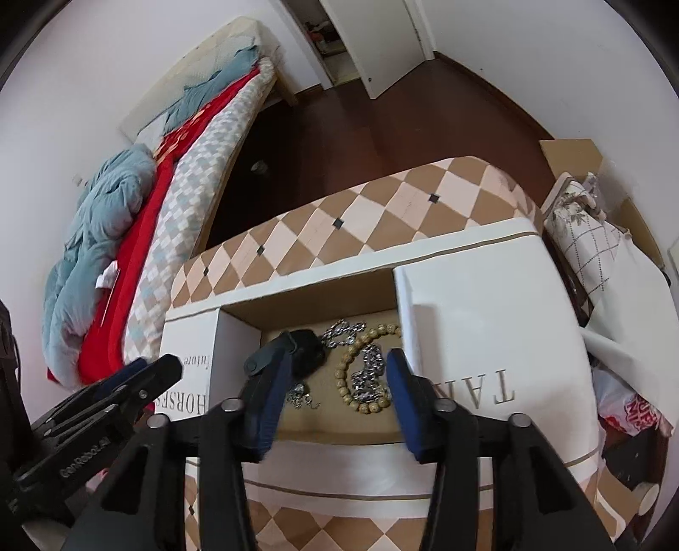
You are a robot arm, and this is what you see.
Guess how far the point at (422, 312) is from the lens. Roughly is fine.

The camera is 0.24m from the point at (422, 312).

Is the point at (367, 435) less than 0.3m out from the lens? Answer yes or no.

Yes.

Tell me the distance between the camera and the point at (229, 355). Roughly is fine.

The point at (229, 355) sits about 0.24m away.

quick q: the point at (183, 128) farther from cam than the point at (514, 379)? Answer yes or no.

Yes.

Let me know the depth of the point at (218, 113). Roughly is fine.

About 0.88m from the camera.

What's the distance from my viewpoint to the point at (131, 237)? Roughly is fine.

The depth is 0.58m.

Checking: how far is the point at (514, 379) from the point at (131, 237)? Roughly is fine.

I get 0.89m.

